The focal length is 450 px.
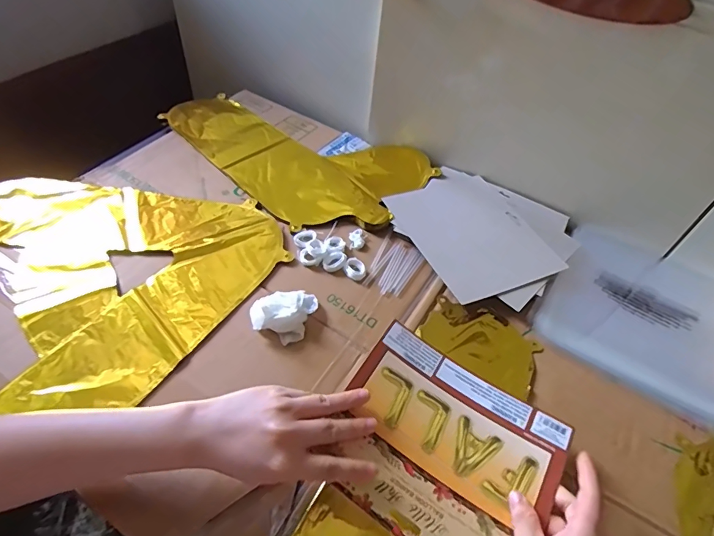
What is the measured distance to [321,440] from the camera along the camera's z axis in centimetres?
35.0

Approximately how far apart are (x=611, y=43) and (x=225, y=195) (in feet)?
1.799

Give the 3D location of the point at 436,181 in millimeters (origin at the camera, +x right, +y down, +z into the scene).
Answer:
(115, -126, 655)

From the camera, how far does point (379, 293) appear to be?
0.529 meters

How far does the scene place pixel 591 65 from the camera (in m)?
0.602

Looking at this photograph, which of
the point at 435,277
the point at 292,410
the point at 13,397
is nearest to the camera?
the point at 292,410

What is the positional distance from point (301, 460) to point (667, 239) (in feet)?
1.873

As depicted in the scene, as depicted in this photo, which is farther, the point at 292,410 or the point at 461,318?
the point at 461,318

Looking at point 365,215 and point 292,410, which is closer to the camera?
point 292,410

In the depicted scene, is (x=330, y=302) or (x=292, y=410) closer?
(x=292, y=410)

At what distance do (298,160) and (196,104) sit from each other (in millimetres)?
242

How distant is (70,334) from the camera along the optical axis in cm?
45.6

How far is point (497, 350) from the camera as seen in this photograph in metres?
0.493

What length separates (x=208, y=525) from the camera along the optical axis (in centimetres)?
36.8

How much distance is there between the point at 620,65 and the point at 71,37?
1169mm

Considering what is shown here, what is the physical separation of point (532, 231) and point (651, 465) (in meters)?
0.298

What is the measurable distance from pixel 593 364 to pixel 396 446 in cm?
25.9

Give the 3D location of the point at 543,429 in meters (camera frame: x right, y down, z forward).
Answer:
(0.169, 0.147, 0.409)

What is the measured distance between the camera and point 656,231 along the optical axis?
0.622 metres

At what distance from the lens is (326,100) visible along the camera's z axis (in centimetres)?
114.8

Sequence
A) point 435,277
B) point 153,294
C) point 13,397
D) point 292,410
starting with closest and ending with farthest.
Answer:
point 292,410, point 13,397, point 153,294, point 435,277

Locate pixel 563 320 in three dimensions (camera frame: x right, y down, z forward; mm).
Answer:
(241, 61, 527)

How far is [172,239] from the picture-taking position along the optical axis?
55.4cm
